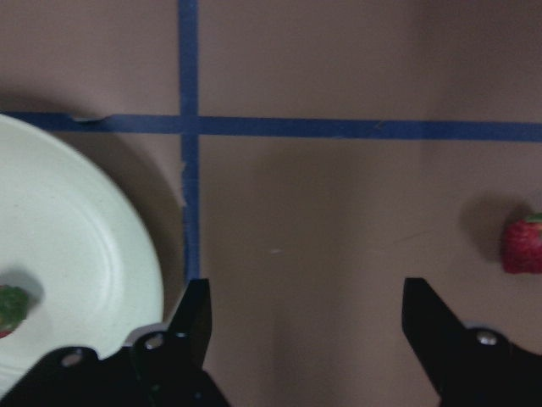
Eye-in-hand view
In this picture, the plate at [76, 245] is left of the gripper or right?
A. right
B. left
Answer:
B
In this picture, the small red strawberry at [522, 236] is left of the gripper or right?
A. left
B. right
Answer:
B
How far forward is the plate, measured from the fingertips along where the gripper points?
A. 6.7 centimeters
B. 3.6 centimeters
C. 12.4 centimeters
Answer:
A
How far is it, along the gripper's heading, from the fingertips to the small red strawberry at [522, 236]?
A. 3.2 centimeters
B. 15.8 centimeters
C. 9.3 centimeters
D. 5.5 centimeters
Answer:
D
